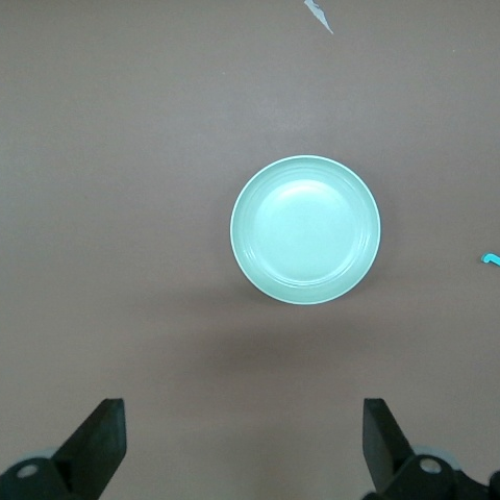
Would the hand remain short of the green plate seen at column 305, row 223 following a 0.92 metres forward move along its axis?
(A) No (B) Yes
A
To aim at the green plate seen at column 305, row 223, where should the TCP go, across and up or down?
(A) 0.057 metres left, 0.070 metres down (B) 0.057 metres left, 0.070 metres up (C) 0.057 metres right, 0.070 metres up (D) 0.057 metres right, 0.070 metres down
C
